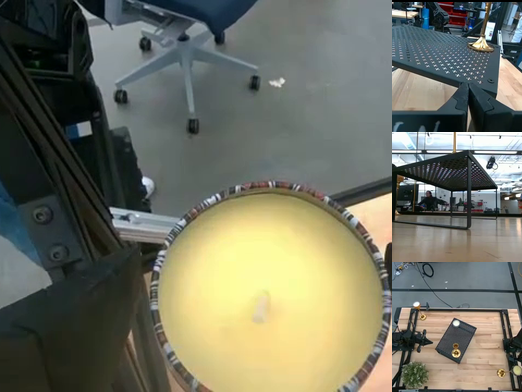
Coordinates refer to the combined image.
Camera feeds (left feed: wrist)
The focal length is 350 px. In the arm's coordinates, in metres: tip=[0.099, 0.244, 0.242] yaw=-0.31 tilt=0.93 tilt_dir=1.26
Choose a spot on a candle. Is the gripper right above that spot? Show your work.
Candle: at (262, 285)
Where the gripper would land: (266, 258)
Gap right in the picture ≈ -0.003 m
Gap up in the picture ≈ -0.013 m
Picture right, in the arm's axes = (cos(yaw), sin(yaw)) = (cos(-0.31), sin(-0.31)) = (0.952, -0.305)
Picture up, in the arm's axes = (-sin(yaw), cos(yaw)) = (0.305, 0.952)
Move = gap right * picture right + gap up * picture up = -0.003 * (0.952, -0.305) + (-0.013) * (0.305, 0.952) = (-0.007, -0.011) m
New position = tip + move = (0.099, 0.244) + (-0.007, -0.011) = (0.092, 0.233) m
Distance to move = sqrt((-0.007)^2 + (-0.011)^2) = 0.013 m
Lined up (within 0.02 m)? 0.013 < 0.02, so yes
